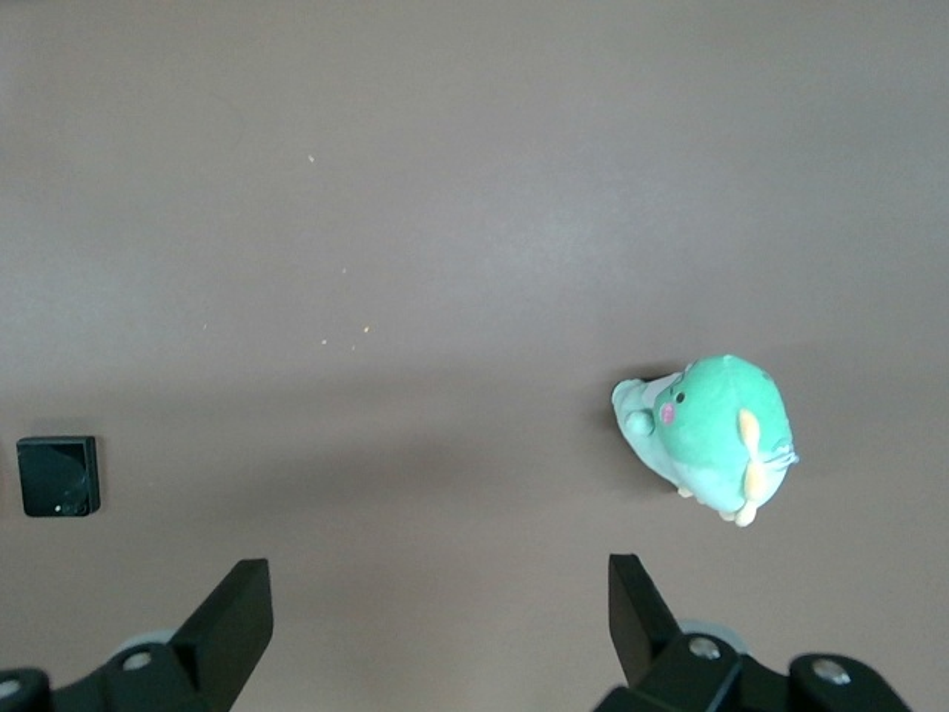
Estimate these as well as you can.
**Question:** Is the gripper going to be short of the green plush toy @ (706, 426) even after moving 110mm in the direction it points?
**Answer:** Yes.

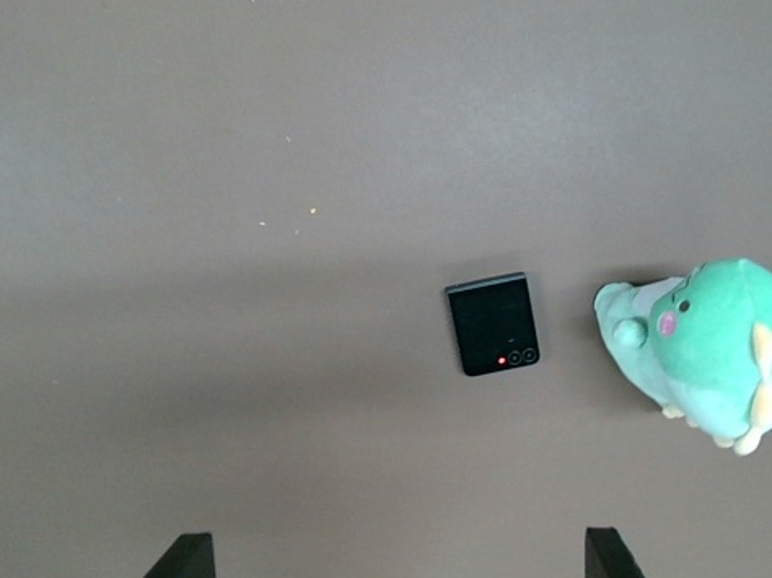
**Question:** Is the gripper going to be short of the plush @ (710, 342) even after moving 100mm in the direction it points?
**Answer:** Yes.

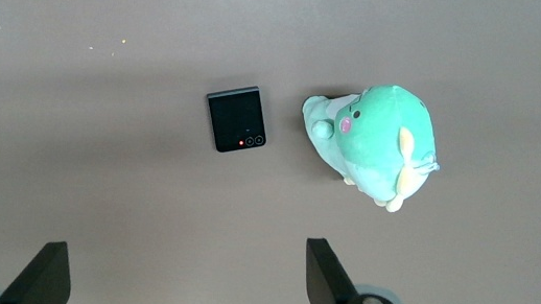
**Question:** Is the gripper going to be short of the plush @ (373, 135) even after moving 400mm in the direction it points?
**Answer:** No.

